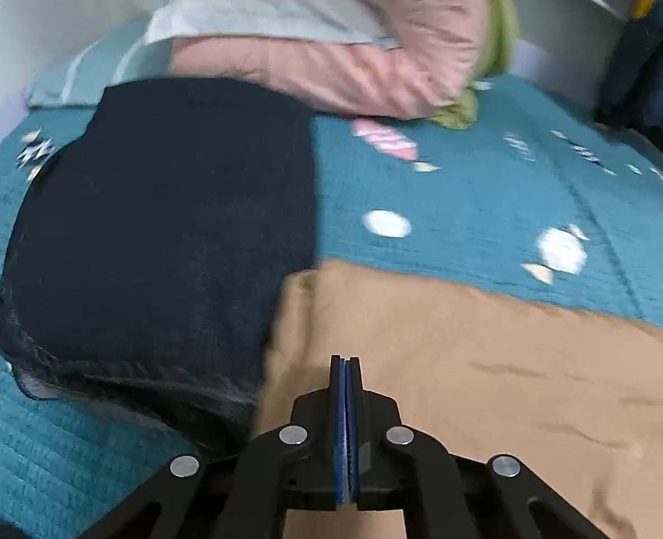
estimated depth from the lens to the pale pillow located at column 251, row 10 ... 36.8 centimetres
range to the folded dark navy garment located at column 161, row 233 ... 19.1 centimetres
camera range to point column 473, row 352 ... 18.0 centimetres
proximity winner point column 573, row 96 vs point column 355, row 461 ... point column 355, row 461
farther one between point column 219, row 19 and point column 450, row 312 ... point column 219, row 19
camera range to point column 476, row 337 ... 18.6 centimetres
